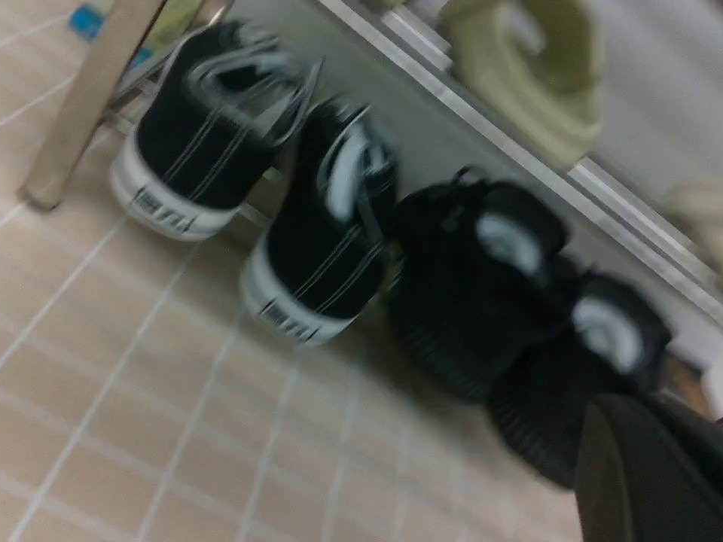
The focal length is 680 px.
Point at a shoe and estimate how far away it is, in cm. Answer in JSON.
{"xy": [220, 123], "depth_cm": 35.2}
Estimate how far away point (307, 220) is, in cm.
35.5
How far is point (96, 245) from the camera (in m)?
0.423
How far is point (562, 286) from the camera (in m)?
0.422
